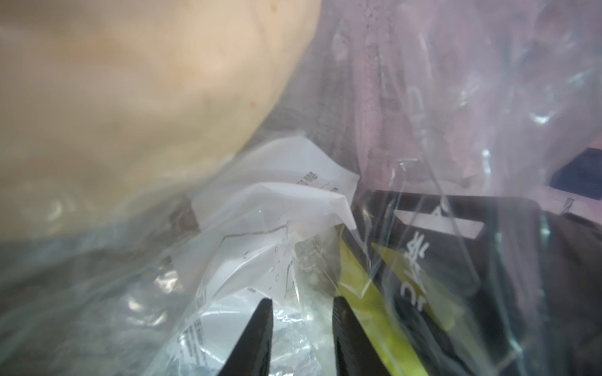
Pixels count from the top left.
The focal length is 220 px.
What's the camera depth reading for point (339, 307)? approximately 3 in
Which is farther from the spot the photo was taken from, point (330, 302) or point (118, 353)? point (330, 302)
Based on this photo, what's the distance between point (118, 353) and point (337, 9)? approximately 7 in
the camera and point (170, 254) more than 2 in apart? yes
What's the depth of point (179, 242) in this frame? approximately 4 in
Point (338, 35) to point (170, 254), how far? approximately 5 in
